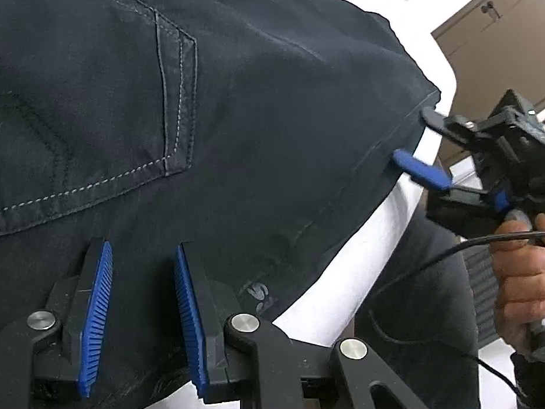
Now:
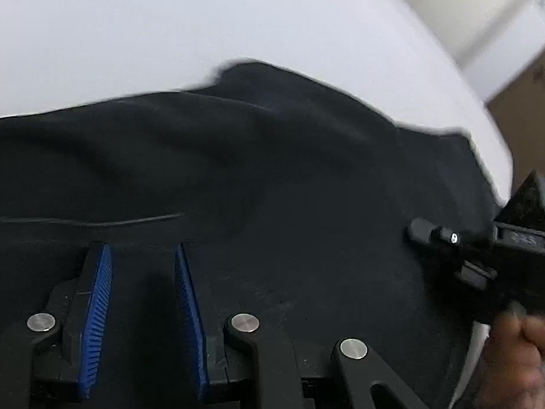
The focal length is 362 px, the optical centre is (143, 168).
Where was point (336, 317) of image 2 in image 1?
[250, 116]
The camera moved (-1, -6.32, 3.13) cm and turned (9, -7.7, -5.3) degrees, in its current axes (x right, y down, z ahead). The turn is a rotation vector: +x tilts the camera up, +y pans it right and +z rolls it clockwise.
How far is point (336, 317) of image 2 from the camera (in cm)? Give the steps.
Same point in image 1: (250, 116)
Lens distortion: too large to triangulate
Depth by eye ~ 14.2 cm
